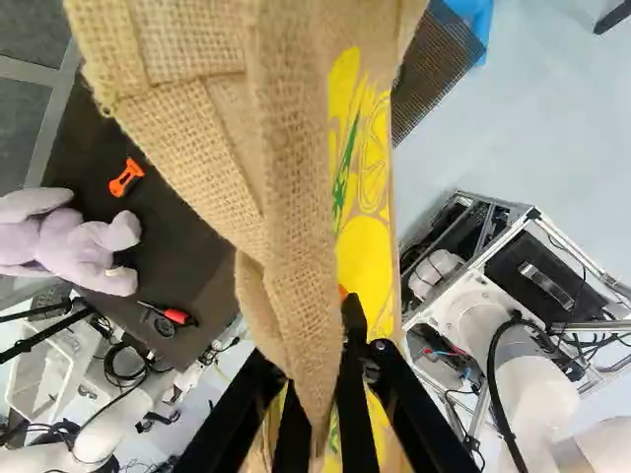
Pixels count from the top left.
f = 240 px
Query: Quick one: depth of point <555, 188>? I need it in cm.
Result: 97.0
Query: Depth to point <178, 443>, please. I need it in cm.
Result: 192.7
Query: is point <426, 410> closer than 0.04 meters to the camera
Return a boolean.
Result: false
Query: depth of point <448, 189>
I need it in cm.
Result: 104.4
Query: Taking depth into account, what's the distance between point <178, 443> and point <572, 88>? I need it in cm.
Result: 331.2
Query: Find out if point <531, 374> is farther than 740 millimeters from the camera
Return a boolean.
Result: false
